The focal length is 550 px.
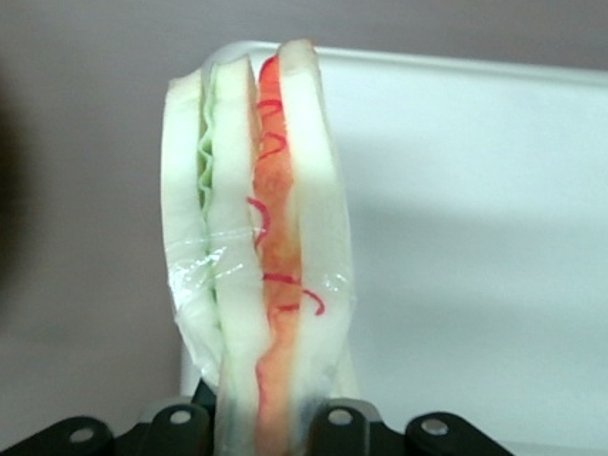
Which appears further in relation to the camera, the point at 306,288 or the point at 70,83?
the point at 70,83

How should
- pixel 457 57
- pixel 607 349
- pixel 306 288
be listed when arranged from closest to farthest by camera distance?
pixel 306 288
pixel 457 57
pixel 607 349

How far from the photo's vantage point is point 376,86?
334 millimetres

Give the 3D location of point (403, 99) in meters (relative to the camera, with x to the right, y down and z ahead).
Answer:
(0.061, -0.079, 0.335)

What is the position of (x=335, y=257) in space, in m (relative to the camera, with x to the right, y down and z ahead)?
(0.007, 0.007, 0.129)

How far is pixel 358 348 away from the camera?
37.0 cm

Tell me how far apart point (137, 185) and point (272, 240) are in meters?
0.246

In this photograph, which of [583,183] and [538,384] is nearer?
[583,183]

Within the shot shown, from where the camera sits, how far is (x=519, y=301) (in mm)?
359

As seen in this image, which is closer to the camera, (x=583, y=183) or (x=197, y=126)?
(x=197, y=126)

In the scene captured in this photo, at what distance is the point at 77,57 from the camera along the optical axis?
33.7 cm

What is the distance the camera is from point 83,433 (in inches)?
4.50

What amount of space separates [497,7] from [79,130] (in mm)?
269

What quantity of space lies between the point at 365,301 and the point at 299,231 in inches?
9.52

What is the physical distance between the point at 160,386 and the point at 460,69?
0.940ft

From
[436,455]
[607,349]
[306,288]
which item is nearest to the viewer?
[436,455]

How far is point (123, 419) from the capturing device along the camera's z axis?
389 millimetres

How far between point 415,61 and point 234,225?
0.782 feet

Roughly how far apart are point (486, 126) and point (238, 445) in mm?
276

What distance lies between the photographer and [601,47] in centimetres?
32.4

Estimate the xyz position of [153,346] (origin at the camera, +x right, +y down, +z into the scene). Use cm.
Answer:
(-10.1, 8.0, 37.7)

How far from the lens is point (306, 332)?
0.125m

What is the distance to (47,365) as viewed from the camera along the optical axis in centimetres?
38.1
